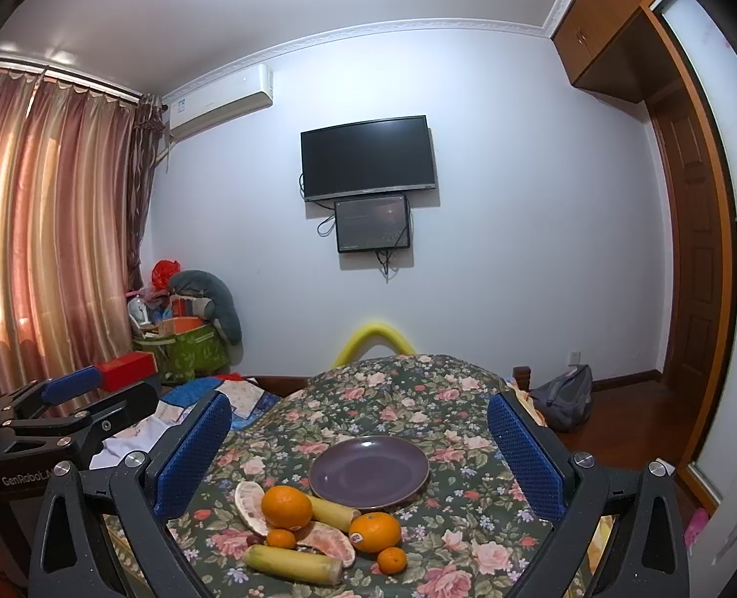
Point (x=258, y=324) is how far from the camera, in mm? about 1846 mm
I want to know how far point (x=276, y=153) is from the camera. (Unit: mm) about 1688 mm
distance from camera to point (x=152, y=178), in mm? about 1817 mm
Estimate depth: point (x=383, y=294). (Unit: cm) about 170.7 cm
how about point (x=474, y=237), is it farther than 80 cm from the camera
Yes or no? yes
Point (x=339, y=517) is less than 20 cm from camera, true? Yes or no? no
